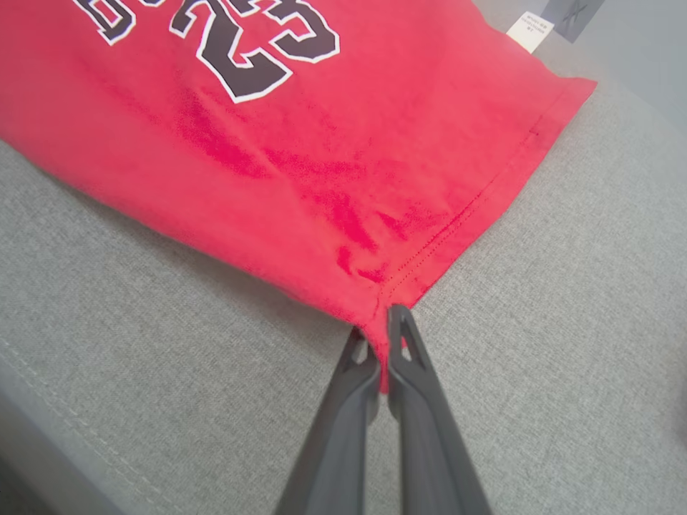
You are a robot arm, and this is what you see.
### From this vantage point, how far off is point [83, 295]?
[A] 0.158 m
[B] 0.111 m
A

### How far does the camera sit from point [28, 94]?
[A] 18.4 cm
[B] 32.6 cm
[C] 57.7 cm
A

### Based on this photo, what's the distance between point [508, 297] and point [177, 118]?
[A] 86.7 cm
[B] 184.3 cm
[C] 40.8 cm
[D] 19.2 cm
D

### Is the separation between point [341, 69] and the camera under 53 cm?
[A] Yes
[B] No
A

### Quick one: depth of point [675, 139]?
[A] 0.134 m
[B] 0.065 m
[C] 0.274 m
C

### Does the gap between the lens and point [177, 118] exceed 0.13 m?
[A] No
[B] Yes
B

